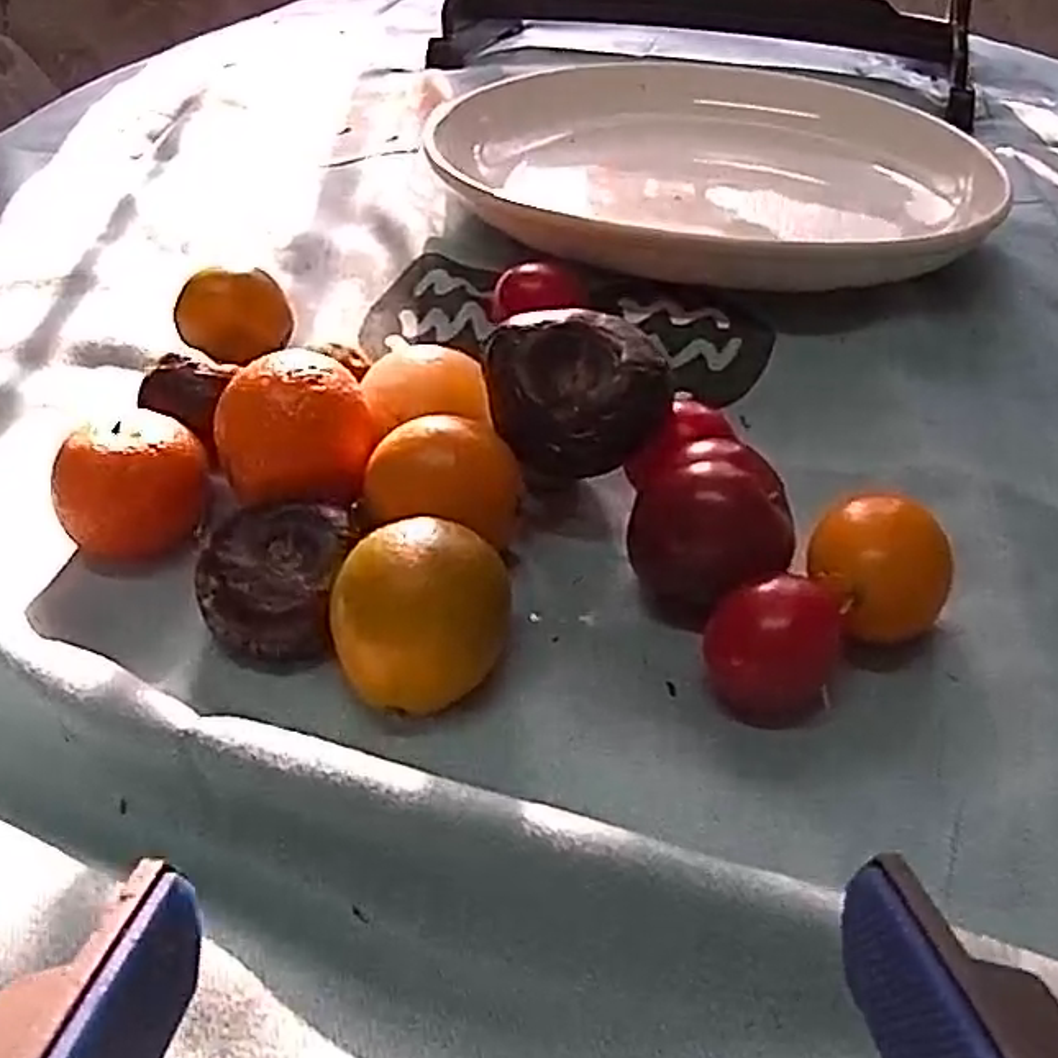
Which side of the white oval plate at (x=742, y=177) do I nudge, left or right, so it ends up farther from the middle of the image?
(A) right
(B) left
B
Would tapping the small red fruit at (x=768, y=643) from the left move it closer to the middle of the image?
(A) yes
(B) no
B
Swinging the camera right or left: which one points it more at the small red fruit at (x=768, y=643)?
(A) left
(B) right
B
